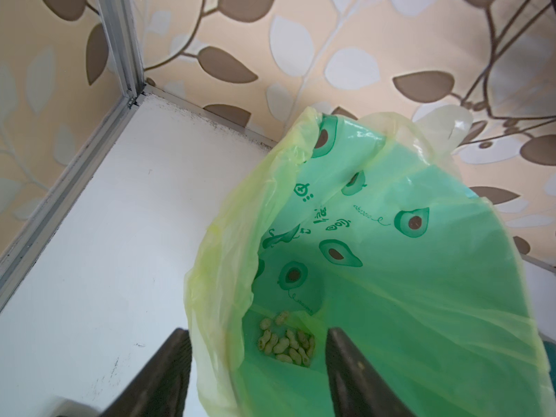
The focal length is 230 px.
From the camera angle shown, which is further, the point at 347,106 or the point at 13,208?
the point at 347,106

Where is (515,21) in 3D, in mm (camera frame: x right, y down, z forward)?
(277, -206, 297)

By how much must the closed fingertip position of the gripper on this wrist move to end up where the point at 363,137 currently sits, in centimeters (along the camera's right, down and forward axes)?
(7.9, -10.6, 10.7)

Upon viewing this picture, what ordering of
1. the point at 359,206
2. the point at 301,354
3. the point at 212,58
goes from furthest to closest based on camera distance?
1. the point at 212,58
2. the point at 301,354
3. the point at 359,206

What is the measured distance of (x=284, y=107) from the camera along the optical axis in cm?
44.9

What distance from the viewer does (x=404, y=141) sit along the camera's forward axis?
0.632 feet

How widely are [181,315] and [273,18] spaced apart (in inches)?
16.61

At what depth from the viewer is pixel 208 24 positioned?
1.159ft

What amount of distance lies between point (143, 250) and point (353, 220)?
30.3cm

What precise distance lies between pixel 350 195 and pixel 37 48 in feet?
1.283

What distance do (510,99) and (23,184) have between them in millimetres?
700

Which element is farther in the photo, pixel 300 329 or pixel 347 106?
pixel 347 106

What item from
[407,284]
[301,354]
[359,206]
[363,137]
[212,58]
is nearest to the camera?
[363,137]

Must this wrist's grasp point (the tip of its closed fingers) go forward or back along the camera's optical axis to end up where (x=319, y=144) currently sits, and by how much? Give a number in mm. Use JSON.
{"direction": "forward", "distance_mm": 116}

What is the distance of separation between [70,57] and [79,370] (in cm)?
38.5

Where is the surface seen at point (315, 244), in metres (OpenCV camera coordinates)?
(0.055, 0.051, 0.358)

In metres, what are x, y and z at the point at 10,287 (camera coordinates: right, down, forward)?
(-0.351, 0.097, 0.275)

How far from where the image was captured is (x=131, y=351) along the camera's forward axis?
29.0 centimetres

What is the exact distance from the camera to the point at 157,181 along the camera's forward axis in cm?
38.3

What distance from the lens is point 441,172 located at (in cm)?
20.6

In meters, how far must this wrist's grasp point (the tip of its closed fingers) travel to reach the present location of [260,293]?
0.290

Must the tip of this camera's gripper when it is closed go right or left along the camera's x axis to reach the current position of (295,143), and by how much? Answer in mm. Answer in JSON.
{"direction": "right", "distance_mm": 19}

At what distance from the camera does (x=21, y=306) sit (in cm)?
26.5

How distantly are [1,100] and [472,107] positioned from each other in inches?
24.51

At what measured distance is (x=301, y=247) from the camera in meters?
0.373

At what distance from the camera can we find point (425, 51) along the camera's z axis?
13.19 inches
